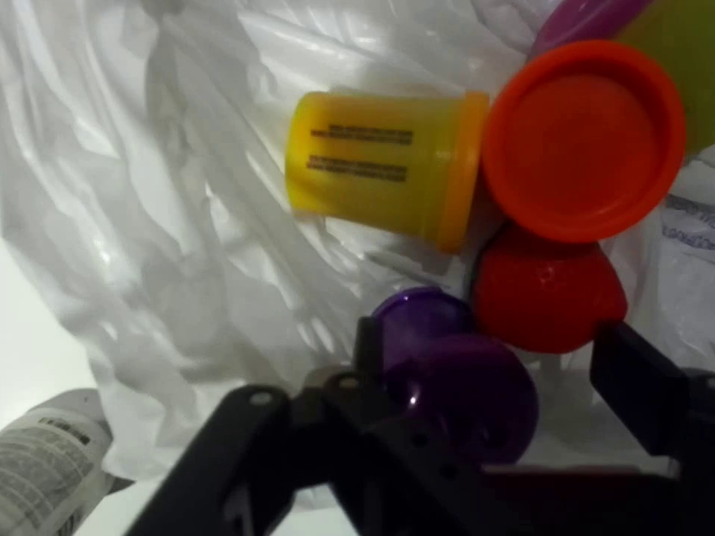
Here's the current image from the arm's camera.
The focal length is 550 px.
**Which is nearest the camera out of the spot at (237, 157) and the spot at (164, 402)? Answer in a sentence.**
Checking the spot at (237, 157) against the spot at (164, 402), the one with less depth is the spot at (164, 402).

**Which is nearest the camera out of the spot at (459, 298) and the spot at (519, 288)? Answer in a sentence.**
Checking the spot at (459, 298) against the spot at (519, 288), the one with less depth is the spot at (519, 288).

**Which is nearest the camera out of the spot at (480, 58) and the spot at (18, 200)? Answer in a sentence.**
Checking the spot at (480, 58) against the spot at (18, 200), the one with less depth is the spot at (18, 200).

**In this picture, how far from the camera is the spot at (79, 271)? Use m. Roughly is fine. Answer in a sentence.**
Seen from the camera, the spot at (79, 271) lies at a depth of 0.14 meters.

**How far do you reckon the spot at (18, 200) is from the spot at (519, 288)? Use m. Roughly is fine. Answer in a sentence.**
Between the spot at (18, 200) and the spot at (519, 288), the distance is 0.14 meters.

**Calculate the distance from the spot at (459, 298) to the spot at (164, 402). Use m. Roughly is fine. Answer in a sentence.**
The estimated distance from the spot at (164, 402) to the spot at (459, 298) is 0.10 meters.

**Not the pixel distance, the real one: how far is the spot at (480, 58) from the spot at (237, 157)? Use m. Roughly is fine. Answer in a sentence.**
A string stretched from the spot at (480, 58) to the spot at (237, 157) would measure 0.09 meters.

